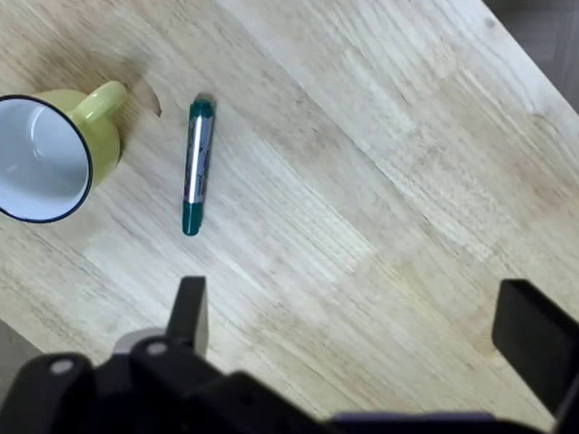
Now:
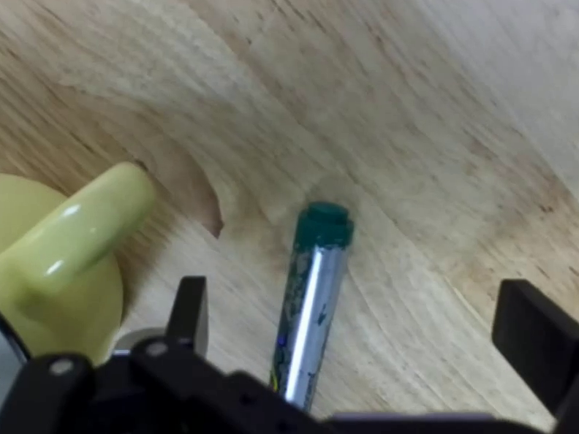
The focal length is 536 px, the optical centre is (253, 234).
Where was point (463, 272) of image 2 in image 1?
[266, 131]
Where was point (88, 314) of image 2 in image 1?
[103, 140]
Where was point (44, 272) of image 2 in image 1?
[86, 116]
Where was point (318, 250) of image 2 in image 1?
[199, 118]
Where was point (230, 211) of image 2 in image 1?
[164, 105]
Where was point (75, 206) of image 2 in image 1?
[95, 94]
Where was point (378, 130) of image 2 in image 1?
[223, 68]
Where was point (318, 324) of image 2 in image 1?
[201, 152]
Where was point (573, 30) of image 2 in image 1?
[298, 23]
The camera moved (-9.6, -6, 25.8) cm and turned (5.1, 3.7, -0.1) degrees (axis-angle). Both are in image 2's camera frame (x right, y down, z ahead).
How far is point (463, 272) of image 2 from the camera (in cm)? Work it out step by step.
Match in image 1: (266, 131)
Lens distortion: small
With the camera's turn undone = (266, 131) rotated by (-5.1, -3.7, 0.1) degrees = (232, 180)
Shift in x = 232 − 463 = -231 px
Pixels from centre = 232 − 253 = -21 px
Depth = (focal length × move right − pixels from centre × move ahead) ÷ shift = (536 × (-9.6) − (-21) × 25.8) ÷ (-231) = (-5145.6 − (-541.8)) ÷ (-231) = -4603.8 ÷ (-231) = 19.9 cm
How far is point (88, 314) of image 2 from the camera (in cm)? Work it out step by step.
Match in image 1: (103, 140)
Lens distortion: small
With the camera's turn undone = (103, 140) rotated by (-5.1, -3.7, 0.1) degrees = (67, 187)
Shift in y = 187 − 314 = -127 px
Pixels from centre = 187 − 234 = -47 px
Depth = (focal length × move down − pixels from centre × move ahead) ÷ shift = (536 × (-6) − (-47) × 25.8) ÷ (-127) = (-3216 − (-1212.6)) ÷ (-127) = -2003.4 ÷ (-127) = 15.8 cm
